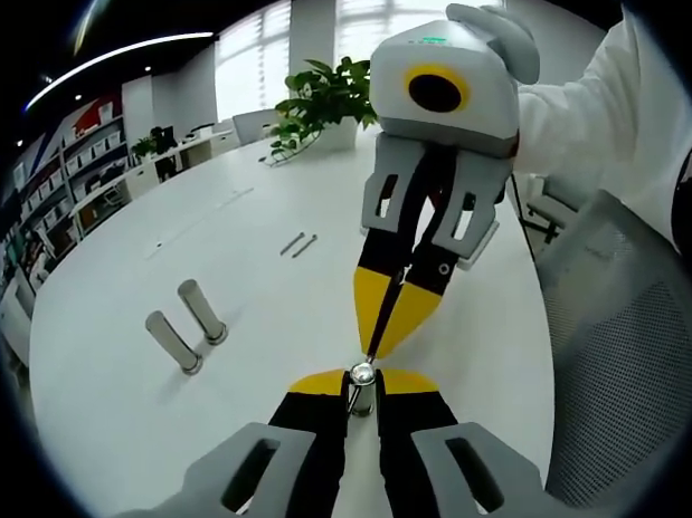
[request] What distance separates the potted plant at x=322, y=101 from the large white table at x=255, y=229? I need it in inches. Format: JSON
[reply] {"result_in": 22}
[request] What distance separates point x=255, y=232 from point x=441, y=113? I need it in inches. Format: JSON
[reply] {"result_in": 12}
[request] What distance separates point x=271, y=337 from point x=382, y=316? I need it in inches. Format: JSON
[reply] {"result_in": 5}
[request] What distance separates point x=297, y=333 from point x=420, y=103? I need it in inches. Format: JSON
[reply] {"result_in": 8}
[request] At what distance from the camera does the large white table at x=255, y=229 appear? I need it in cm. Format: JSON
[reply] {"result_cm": 35}
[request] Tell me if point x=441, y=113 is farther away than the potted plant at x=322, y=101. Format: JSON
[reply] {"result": false}
